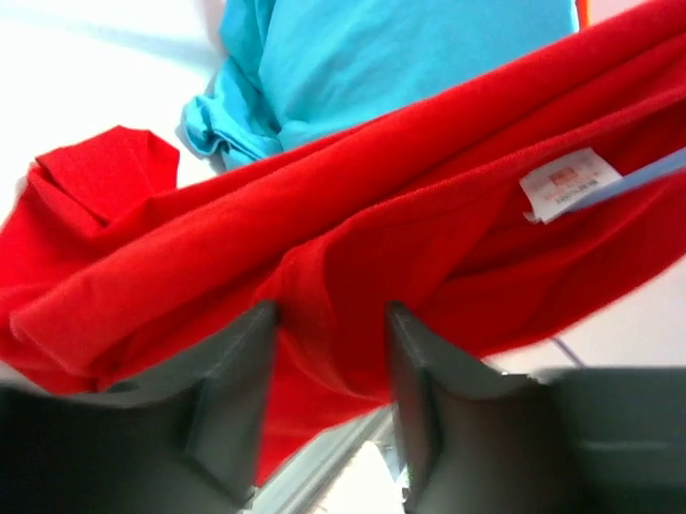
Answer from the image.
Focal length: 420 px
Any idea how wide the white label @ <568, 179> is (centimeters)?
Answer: approximately 1.9 centimeters
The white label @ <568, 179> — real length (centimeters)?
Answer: approximately 3.2 centimeters
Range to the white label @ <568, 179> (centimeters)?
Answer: approximately 16.2 centimeters
